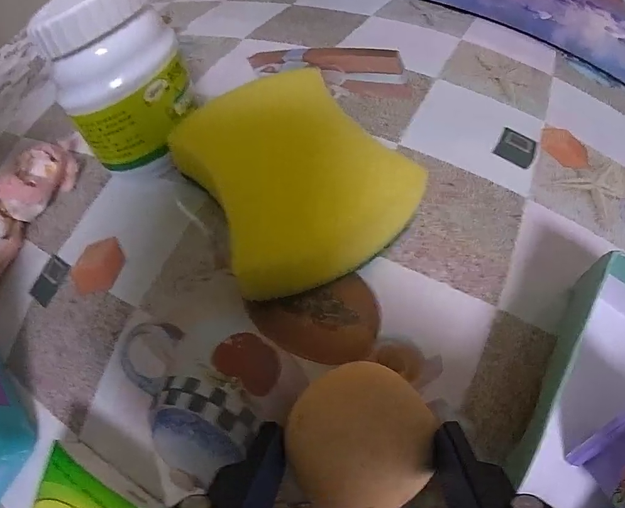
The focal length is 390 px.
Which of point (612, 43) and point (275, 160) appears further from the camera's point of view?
point (612, 43)

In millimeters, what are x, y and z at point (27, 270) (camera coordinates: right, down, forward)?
(-155, 0, 168)

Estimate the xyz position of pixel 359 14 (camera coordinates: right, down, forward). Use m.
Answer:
(0.028, -0.181, 0.247)

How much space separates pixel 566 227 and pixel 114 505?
8.44 inches

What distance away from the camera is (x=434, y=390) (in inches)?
4.91

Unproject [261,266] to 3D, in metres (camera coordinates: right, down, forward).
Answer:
(-0.016, 0.004, 0.123)

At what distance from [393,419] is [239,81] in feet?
0.658

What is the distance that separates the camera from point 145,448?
12.3cm

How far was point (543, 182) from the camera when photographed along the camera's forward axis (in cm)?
16.4

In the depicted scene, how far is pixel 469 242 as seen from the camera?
0.151 m

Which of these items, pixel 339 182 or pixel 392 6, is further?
pixel 392 6

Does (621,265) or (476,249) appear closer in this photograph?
(621,265)

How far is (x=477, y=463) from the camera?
0.080m

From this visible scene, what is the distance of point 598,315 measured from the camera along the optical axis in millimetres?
126

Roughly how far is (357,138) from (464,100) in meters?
0.093

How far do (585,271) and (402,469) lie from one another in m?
0.119

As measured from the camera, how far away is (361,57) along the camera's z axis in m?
0.216

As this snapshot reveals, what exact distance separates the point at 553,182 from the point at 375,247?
0.106 metres

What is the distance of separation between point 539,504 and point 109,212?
20.7 cm

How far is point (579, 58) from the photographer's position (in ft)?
0.724

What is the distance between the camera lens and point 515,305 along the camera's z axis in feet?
0.447

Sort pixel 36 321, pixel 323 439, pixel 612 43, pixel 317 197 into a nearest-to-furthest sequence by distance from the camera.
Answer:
pixel 323 439 < pixel 317 197 < pixel 36 321 < pixel 612 43

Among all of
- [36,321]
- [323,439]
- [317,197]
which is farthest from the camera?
[36,321]
